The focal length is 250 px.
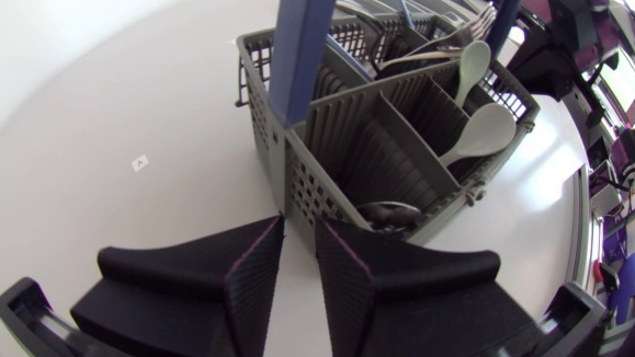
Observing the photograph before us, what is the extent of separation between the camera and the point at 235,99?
26.0cm

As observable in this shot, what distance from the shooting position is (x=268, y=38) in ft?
0.484

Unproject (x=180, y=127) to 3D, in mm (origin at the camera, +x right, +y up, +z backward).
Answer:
(-146, 52, -232)

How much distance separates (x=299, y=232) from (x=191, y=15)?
44.8 centimetres

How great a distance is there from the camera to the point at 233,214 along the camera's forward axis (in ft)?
0.652

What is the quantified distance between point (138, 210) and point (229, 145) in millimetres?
111

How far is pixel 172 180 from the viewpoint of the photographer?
0.669 ft

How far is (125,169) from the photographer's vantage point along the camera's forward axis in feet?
0.654

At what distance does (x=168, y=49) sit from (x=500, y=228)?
516 millimetres

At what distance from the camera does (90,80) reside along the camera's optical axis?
251 millimetres

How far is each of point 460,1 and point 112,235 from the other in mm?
1410

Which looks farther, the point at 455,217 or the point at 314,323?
the point at 455,217

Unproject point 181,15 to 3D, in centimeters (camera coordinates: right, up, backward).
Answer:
(-26.4, 31.6, -35.6)

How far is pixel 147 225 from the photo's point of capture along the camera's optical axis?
180mm

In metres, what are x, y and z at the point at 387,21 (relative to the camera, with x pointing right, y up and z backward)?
(0.069, 0.145, -0.193)

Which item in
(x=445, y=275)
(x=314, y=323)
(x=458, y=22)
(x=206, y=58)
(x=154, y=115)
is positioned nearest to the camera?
(x=445, y=275)

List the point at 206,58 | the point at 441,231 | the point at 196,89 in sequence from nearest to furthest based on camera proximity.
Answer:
the point at 441,231, the point at 196,89, the point at 206,58

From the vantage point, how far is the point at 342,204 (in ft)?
0.331

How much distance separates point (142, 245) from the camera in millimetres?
170

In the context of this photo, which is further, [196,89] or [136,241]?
[196,89]

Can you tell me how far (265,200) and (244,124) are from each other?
89 mm

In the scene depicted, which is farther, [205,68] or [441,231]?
[205,68]

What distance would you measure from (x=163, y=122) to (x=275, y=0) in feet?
1.188
